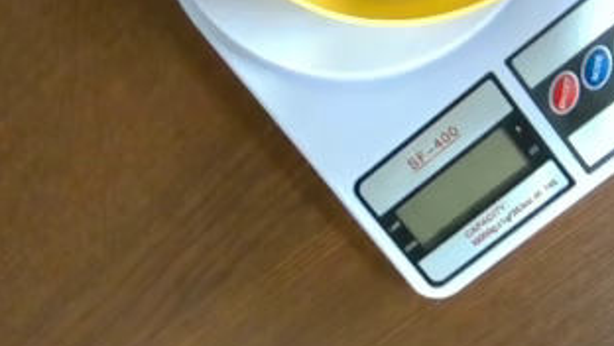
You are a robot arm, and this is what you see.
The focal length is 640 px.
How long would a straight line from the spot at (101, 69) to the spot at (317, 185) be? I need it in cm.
Looks like 10.6cm.
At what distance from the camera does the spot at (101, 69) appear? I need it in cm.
27.5cm.
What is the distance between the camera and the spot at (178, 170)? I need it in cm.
27.6cm from the camera.
